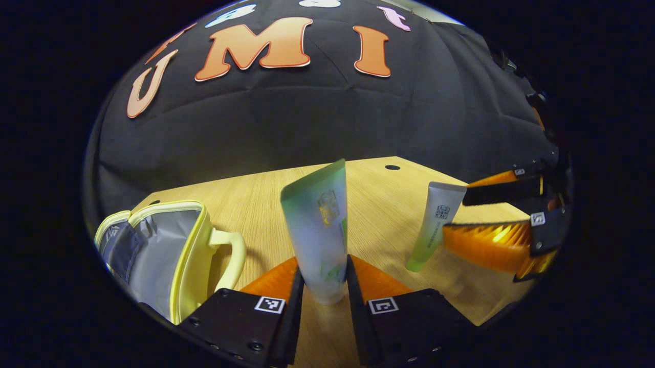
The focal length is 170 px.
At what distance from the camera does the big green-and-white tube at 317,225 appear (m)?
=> 0.085
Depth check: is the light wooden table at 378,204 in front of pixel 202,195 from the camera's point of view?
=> yes
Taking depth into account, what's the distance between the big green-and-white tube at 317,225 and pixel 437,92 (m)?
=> 0.695
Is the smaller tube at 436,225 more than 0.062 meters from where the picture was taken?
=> yes
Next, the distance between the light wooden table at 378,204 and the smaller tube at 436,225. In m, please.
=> 0.206
